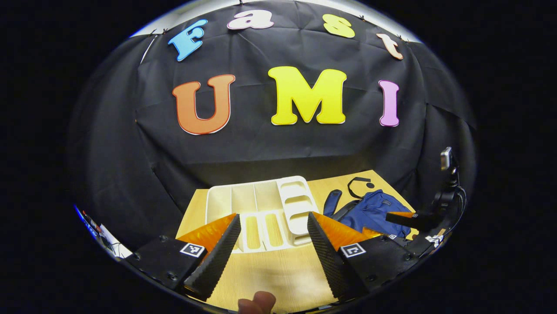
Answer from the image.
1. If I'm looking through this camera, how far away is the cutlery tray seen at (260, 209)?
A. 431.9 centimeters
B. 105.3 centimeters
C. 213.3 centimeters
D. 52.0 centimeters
D
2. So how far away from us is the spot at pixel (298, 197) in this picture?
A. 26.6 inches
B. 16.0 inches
B
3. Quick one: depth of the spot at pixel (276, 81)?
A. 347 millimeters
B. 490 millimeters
B
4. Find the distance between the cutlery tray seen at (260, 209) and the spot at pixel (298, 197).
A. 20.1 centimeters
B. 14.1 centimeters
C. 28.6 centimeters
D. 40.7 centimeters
A
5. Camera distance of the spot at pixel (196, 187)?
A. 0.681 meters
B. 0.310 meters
A
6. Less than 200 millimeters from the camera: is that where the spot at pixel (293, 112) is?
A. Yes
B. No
B
